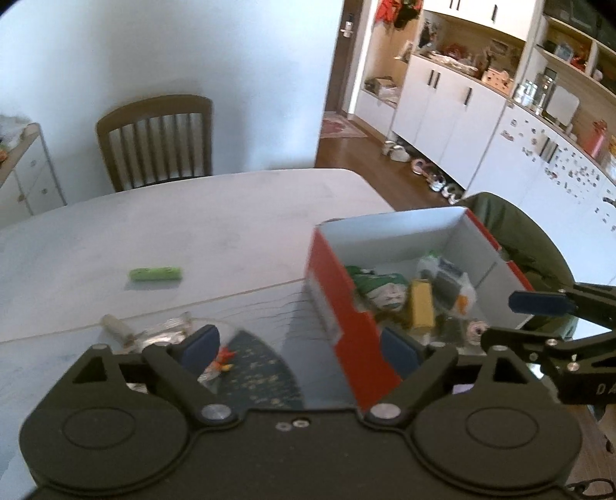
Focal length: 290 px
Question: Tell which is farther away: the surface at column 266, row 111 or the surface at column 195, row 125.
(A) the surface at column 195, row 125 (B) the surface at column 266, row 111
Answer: B

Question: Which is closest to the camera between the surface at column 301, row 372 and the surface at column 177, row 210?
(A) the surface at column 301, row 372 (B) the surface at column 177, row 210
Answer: A

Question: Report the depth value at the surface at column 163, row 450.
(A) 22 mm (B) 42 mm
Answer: B

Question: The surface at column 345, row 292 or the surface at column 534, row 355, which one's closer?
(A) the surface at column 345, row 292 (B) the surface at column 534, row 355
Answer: B

